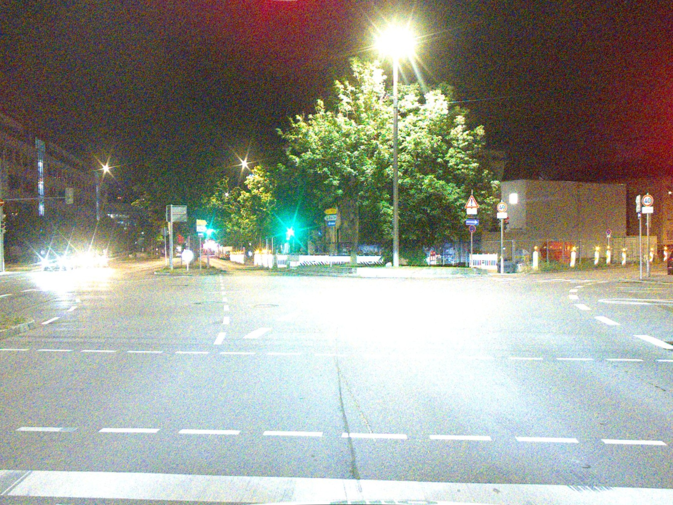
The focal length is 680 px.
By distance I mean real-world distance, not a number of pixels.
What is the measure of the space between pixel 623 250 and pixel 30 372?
6746 cm

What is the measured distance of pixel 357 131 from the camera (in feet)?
132

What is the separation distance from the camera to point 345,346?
10.7 m

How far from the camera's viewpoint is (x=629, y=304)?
1732 centimetres

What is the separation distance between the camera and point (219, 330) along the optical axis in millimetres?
12801

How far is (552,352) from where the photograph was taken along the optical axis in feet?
33.6

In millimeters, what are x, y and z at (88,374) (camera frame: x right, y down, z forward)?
(-3047, 1433, 8425)

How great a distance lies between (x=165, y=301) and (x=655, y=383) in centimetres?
1507

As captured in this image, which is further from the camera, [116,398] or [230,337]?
[230,337]

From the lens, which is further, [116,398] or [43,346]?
[43,346]

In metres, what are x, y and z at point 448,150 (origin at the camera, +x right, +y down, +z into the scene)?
(8.11, -7.05, 48.98)

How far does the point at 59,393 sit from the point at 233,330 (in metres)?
5.67

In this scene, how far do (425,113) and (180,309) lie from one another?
28.8m

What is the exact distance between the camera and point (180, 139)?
2342 inches

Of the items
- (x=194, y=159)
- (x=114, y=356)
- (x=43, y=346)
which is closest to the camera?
(x=114, y=356)

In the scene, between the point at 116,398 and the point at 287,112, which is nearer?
the point at 116,398

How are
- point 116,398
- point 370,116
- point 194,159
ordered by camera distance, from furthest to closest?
point 194,159 > point 370,116 > point 116,398

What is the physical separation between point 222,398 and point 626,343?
7.10 meters

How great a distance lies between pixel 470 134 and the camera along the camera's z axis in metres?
45.1

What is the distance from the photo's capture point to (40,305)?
18.7m

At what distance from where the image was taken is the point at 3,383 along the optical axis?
25.7 ft

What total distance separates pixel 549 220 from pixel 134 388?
72.3m

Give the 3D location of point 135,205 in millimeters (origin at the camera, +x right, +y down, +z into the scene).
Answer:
(-17380, -3846, 59106)
